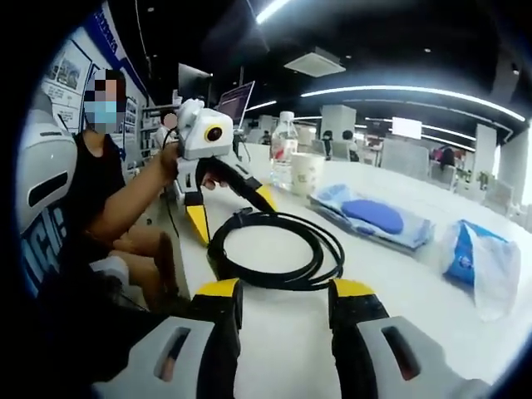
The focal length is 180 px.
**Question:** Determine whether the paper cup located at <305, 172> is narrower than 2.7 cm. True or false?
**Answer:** False

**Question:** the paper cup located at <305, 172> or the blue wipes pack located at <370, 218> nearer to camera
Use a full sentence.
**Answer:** Comparing how far the paper cup located at <305, 172> and the blue wipes pack located at <370, 218> are from the camera, the nearer is the blue wipes pack.

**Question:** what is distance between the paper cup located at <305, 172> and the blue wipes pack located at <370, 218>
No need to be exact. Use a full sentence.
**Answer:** Between the paper cup located at <305, 172> and the blue wipes pack located at <370, 218>, the distance is 15 cm.

